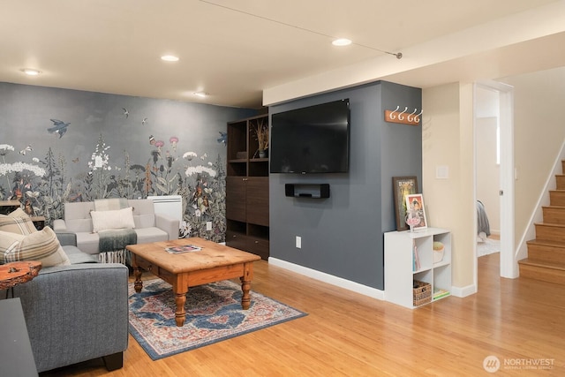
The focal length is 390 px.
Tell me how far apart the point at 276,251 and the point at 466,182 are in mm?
2381

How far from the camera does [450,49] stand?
3006 millimetres

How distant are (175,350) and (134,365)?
27 centimetres

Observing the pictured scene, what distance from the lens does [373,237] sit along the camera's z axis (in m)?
3.74

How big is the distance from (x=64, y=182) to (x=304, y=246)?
310 cm

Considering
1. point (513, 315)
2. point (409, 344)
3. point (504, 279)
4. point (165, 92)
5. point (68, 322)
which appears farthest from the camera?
point (165, 92)

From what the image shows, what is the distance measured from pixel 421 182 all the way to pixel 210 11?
8.60 ft

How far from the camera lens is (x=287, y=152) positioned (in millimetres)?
4516

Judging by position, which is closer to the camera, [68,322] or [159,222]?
[68,322]

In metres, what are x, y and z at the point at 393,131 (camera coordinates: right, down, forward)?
(1.06, -0.55, 3.76)

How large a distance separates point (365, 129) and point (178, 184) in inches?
121

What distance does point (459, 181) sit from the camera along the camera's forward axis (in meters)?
3.69

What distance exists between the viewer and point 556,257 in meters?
4.39

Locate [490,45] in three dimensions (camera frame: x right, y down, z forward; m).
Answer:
(1.46, -1.00, 2.76)

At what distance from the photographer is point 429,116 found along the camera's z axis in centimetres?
394

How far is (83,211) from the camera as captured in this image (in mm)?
4848

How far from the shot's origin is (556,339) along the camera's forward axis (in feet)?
9.07

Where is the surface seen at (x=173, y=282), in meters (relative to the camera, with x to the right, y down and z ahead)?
(-0.83, 0.71, 3.01)

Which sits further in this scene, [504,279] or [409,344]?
[504,279]

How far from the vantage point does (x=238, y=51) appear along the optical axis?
3434mm

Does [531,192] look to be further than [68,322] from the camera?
Yes

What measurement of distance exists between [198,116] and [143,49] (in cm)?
252

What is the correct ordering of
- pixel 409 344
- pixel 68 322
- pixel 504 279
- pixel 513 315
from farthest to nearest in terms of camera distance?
pixel 504 279 → pixel 513 315 → pixel 409 344 → pixel 68 322
